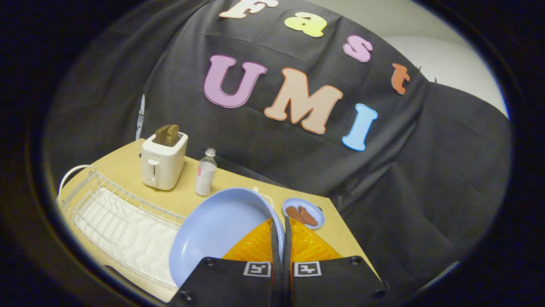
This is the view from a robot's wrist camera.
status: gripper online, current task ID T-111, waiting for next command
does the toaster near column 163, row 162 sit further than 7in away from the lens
yes
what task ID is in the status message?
The current task ID is T-111.
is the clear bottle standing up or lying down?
standing upright
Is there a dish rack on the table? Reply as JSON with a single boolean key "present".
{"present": true}
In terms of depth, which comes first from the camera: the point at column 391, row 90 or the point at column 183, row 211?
point at column 183, row 211
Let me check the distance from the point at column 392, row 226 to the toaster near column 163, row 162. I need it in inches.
47.4
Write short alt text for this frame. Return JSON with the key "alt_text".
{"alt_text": "Wrist camera view of a gripper over a table with kitchen items, in front of a black cloth with colorful letters"}
